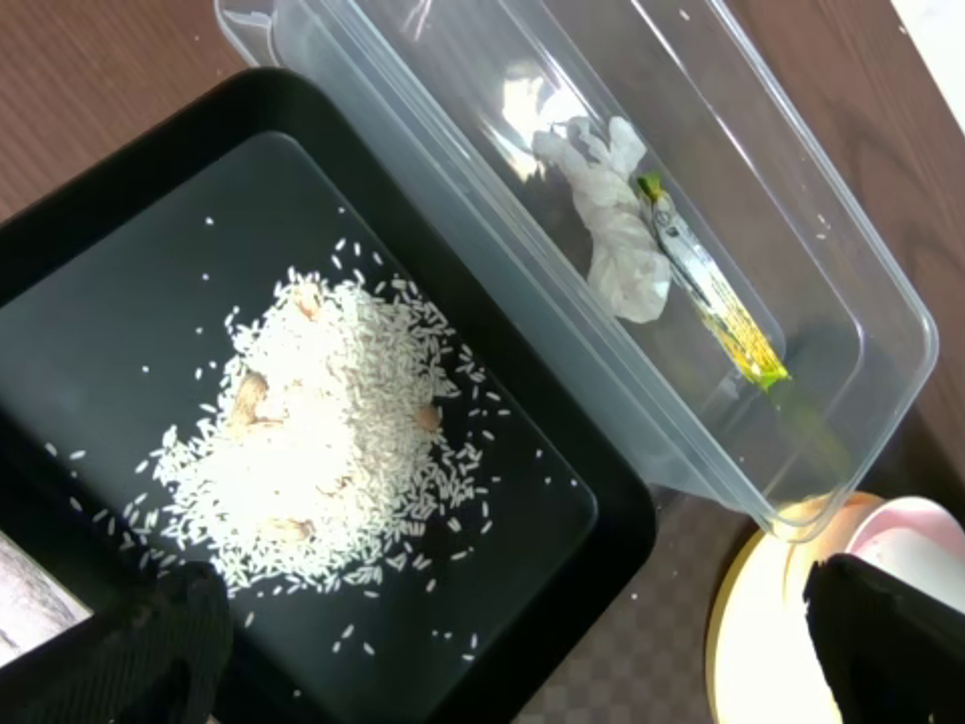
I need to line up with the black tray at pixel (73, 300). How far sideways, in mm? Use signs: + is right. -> -174
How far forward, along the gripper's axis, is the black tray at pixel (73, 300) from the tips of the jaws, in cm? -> 17.0
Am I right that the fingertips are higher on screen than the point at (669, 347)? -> no
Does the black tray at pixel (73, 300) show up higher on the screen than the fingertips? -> yes
